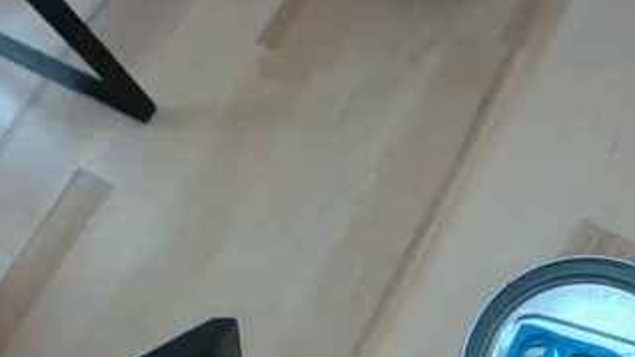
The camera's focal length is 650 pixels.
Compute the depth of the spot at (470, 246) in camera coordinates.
It's 26.7 centimeters away.
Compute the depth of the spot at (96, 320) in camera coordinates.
It's 29.5 centimeters away.
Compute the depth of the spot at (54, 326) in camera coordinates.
It's 29.8 centimeters away.
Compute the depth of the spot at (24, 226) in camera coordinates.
It's 32.2 centimeters away.
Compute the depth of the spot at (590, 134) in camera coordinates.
It's 27.4 centimeters away.
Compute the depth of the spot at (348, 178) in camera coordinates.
It's 29.3 centimeters away.
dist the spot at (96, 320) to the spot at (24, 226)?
About 6.3 centimeters.
